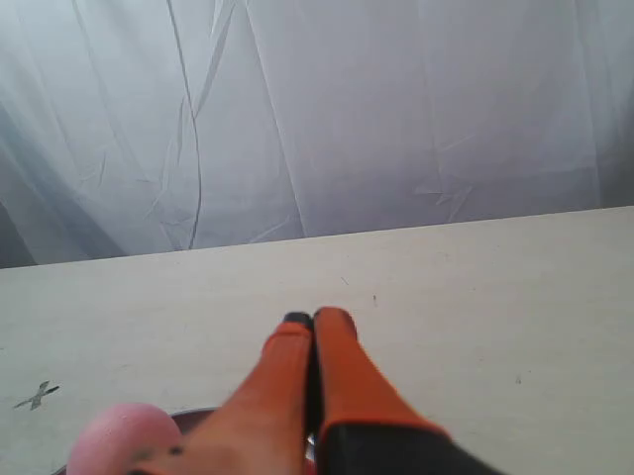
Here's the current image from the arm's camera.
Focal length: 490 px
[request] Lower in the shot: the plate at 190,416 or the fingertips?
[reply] The plate at 190,416.
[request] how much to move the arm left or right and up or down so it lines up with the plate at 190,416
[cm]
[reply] 10.5 to the left; 23.8 down
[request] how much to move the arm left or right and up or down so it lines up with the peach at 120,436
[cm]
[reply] 12.5 to the left; 17.4 down
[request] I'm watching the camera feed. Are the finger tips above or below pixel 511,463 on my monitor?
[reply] Above.
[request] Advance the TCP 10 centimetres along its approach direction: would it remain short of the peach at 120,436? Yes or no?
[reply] Yes.
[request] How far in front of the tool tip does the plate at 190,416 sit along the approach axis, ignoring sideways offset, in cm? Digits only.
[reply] 23.8
